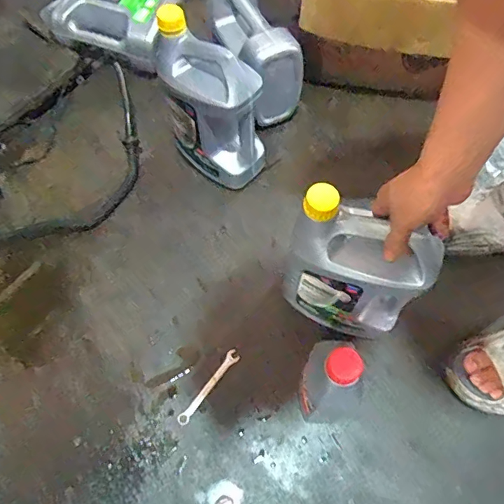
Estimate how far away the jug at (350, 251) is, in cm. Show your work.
Edges: (293, 228), (435, 284)
True span across the view ≈ 22.6 cm
Span in pixels = √((435 - 293)² + (284 - 228)²) = 153 px
Focal length ≈ 460 px
Distance = focal length × true span / span in pixels = 460 × 22.6 / 153 = 67.9 cm
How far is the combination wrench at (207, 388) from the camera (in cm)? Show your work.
Edges: (237, 351), (178, 423)
True span across the view ≈ 15.8 cm
Span in pixels = √((237 - 178)² + (423 - 351)²) = 93 px
Distance = focal length × true span / span in pixels = 460 × 15.8 / 93 = 78.2 cm
